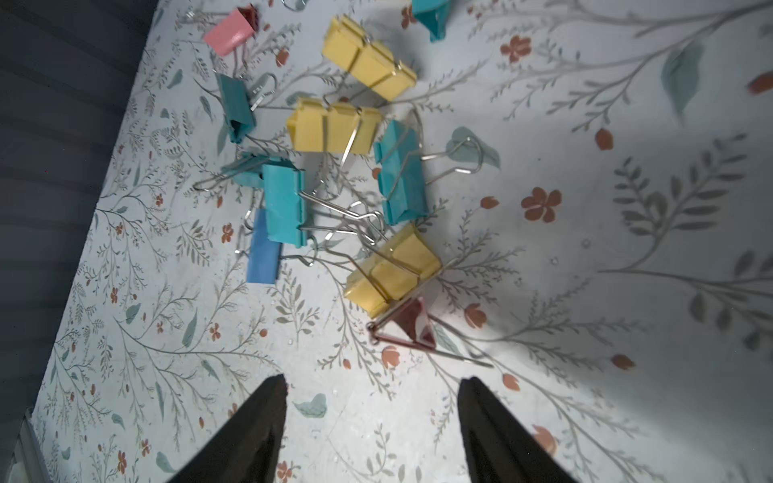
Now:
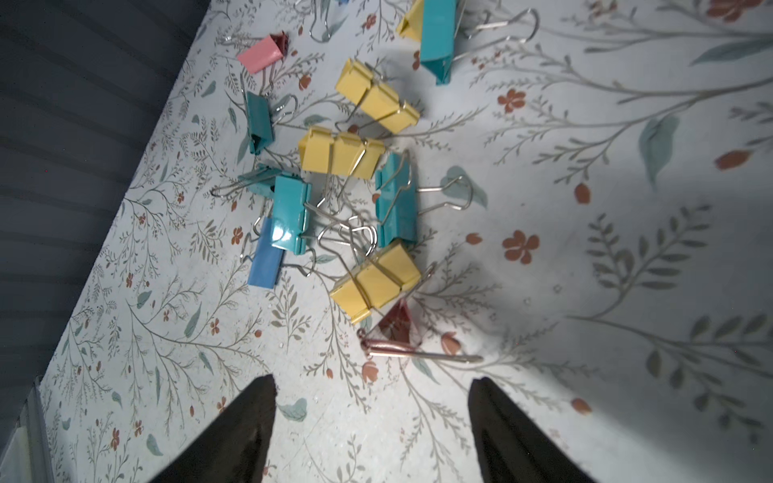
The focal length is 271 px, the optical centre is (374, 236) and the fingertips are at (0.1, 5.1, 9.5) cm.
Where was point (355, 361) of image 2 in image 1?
[373, 348]
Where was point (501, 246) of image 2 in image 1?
[520, 206]
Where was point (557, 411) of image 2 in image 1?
[598, 371]
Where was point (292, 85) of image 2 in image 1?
[269, 63]
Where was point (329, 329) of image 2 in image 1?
[341, 318]
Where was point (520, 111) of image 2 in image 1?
[526, 59]
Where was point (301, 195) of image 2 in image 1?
[294, 184]
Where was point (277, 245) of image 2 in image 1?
[273, 239]
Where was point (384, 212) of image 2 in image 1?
[388, 187]
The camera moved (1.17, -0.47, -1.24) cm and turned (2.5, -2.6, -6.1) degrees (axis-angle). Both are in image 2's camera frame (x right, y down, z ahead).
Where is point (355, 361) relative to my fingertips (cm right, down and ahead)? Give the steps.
Same point in image 1: (373, 348)
Lens distortion: small
Corrected for the turn = (373, 348) rotated by (-2.5, 2.6, 6.1) degrees = (373, 362)
Shift in x = 373 - 355 = 18 px
Pixels from centre = 373 - 374 = -1 px
Depth = (focal length * move right - pixels from centre * move ahead) / shift = (271 * 1.17 - (-1) * (-1.24)) / 18 = (317.07 - 1.24) / 18 = 315.83 / 18 = 17.5 cm
Right of the camera ≈ -1.3 cm
Down from the camera ≈ 7.6 cm
Offset = (right, down, depth) - fingertips = (-1.3, 7.6, 17.5) - (0.1, 5.1, 9.5) = (-1.4, 2.5, 8.0) cm
If I closed now, would that point be between the fingertips? no
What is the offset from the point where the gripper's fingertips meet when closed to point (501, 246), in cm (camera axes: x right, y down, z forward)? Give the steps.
Same point in image 1: (520, 206)
Lens distortion: small
Corrected for the turn = (520, 206) rotated by (-2.5, 2.6, 6.1) degrees = (538, 234)
Shift in x = 538 - 501 = 37 px
Pixels from centre = 538 - 374 = 164 px
Depth = (focal length * move right - pixels from centre * move ahead) / shift = (271 * 1.17 - 164 * (-1.24)) / 37 = (317.07 - (-203.36)) / 37 = 520.43 / 37 = 14.1 cm
Right of the camera = (x - centre x) * depth / focal length = (501 - 374) * 14.1 / 271 = 6.6 cm
Down from the camera = (y - centre y) * depth / focal length = (246 - 236) * 14.1 / 271 = 0.5 cm
Offset = (right, down, depth) - fingertips = (6.6, 0.5, 14.1) - (0.1, 5.1, 9.5) = (6.5, -4.6, 4.6) cm
If I closed now, would that point be between the fingertips? no
